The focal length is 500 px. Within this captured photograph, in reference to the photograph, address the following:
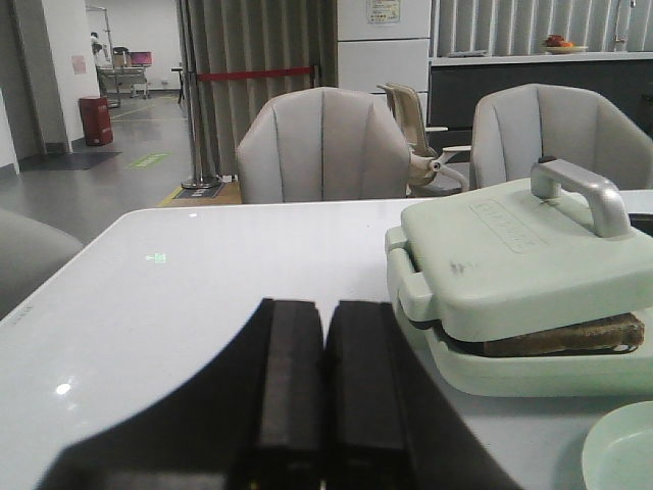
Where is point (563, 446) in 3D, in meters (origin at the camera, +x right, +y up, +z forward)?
(0.166, -0.156, 0.357)

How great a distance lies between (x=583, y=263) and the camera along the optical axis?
1.185 ft

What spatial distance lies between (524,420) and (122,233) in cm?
65.6

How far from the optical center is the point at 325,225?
817 millimetres

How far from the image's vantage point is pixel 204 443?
0.214ft

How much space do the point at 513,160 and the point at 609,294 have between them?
3.230ft

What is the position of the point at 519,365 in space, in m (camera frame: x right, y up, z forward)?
(0.136, -0.100, 0.357)

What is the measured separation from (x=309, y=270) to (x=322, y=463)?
586 mm

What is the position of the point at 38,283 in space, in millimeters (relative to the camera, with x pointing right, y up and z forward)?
(-388, -79, 683)

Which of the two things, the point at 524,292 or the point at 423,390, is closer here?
the point at 423,390

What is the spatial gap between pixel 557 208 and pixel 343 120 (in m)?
0.82

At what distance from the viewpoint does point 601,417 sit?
38.2 centimetres

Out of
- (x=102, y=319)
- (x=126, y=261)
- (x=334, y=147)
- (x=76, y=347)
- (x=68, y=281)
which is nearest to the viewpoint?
(x=76, y=347)

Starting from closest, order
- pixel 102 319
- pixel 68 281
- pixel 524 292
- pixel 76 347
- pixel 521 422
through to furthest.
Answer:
1. pixel 524 292
2. pixel 521 422
3. pixel 76 347
4. pixel 102 319
5. pixel 68 281

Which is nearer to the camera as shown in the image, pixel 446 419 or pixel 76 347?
pixel 446 419

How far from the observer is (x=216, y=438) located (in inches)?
2.63

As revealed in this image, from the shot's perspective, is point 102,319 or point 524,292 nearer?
point 524,292

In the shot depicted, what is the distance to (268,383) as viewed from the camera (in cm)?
8.4

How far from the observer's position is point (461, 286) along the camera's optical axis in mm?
369

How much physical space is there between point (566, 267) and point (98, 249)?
0.64 meters

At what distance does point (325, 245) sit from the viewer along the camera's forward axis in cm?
73.2

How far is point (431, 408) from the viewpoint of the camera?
7.9cm

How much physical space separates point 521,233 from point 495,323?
0.366 feet
